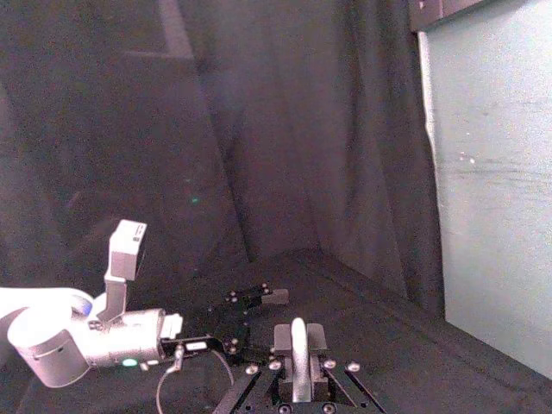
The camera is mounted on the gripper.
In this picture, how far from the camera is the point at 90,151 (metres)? Roughly 0.709 metres
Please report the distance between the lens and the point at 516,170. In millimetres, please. Roughly 649 millimetres
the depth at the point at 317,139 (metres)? Roughly 0.824 metres
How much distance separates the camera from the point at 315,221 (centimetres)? Roughly 88.8 centimetres
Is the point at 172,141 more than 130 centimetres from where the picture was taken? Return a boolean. False
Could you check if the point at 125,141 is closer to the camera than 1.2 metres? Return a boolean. True
